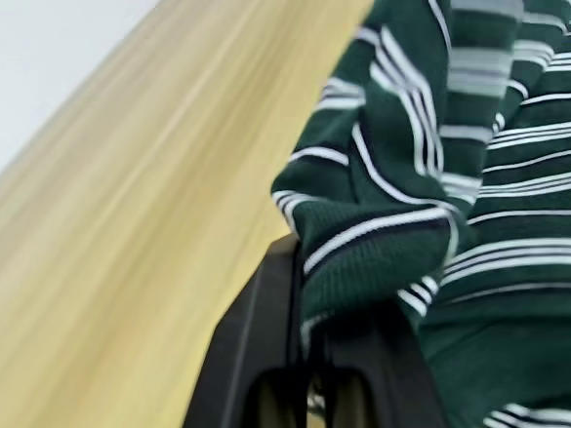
From the lens, the spot at pixel (386, 110) is about 89 millimeters away.
Comparing how far the spot at pixel (304, 262) and the spot at pixel (387, 178) are from the camera, the farther is the spot at pixel (387, 178).
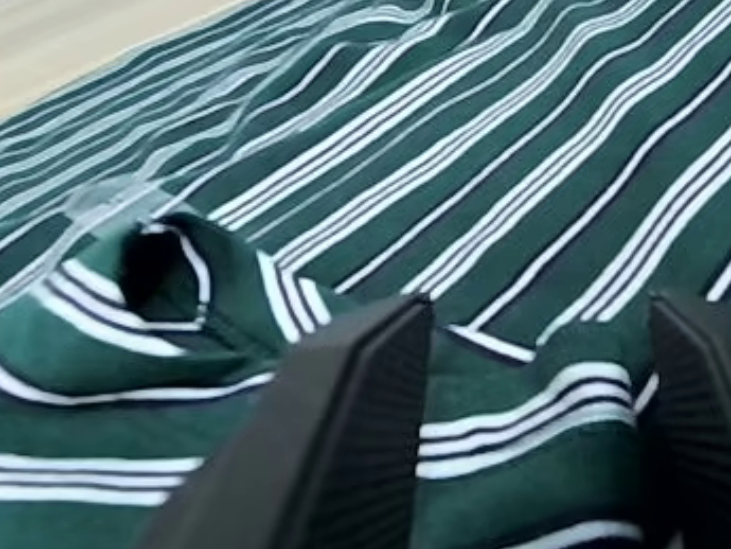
From the lens, the spot at pixel (634, 331) is about 108 millimeters away.
Comparing how far the spot at pixel (282, 325) and the spot at pixel (653, 20) are from the camera, the farther is the spot at pixel (653, 20).
